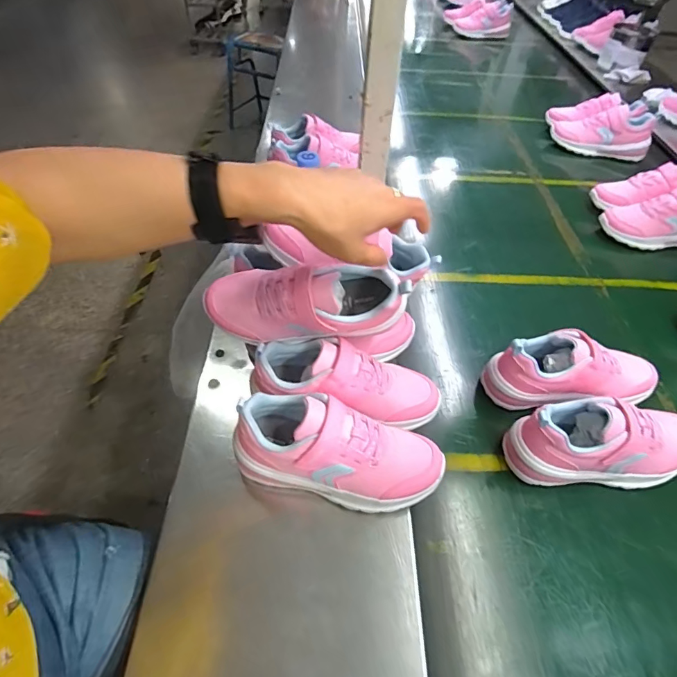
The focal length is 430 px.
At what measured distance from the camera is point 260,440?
44.0cm

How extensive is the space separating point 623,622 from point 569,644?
65mm

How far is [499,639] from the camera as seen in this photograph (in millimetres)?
432

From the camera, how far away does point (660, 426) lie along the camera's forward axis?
51.3 cm

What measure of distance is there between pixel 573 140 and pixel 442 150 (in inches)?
13.69

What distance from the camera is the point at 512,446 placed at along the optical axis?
1.740 feet

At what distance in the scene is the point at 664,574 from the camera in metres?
0.476

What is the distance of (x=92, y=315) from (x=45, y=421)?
0.486 m

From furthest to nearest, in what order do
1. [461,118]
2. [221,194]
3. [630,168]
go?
[461,118]
[630,168]
[221,194]

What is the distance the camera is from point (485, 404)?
0.616 meters

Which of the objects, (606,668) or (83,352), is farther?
(83,352)

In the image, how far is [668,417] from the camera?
0.536 m

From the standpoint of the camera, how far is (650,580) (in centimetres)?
47.2

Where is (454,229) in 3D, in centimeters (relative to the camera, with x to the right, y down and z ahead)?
(24.4, -22.8, 89.4)

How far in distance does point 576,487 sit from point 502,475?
90mm

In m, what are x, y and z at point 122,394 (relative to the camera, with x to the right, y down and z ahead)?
(-0.739, 0.191, 1.458)

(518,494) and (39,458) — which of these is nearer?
(518,494)

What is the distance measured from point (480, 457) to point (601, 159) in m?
0.989

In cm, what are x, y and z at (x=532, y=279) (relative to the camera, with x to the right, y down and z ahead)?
(36.1, -10.9, 79.3)

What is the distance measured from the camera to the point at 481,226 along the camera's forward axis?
2.953 feet

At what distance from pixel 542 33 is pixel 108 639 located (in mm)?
2668

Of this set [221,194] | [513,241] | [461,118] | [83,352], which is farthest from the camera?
[83,352]

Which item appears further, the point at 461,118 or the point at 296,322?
the point at 461,118
